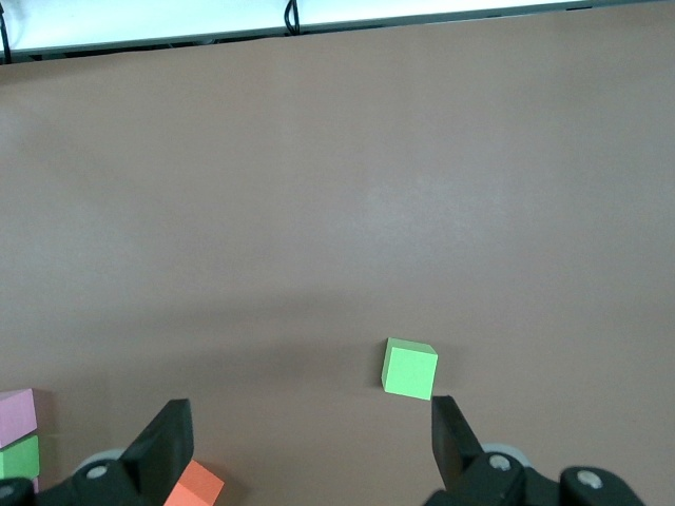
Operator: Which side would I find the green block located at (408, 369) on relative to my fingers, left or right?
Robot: Right.
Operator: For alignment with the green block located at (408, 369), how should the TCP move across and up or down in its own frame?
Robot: Right by 0.10 meters; down by 0.13 meters.
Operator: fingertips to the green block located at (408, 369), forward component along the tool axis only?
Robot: 0.35 meters.
